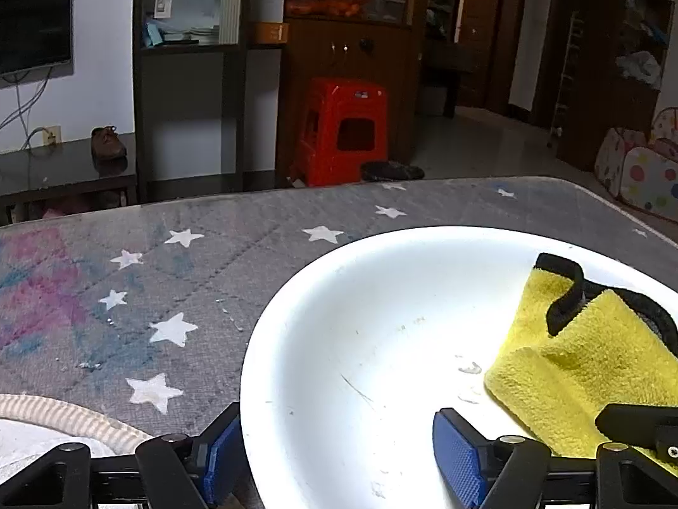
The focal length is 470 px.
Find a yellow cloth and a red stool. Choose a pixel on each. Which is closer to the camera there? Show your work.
Yellow cloth: at (554, 384), depth ≈ 17.3 cm
Red stool: at (344, 132), depth ≈ 194.7 cm
Depths: 17.3 < 194.7
Answer: yellow cloth
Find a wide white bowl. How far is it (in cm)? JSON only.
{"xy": [382, 332], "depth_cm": 20.9}
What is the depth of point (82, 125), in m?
1.767
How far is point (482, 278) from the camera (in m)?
0.234
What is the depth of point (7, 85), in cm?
149.8
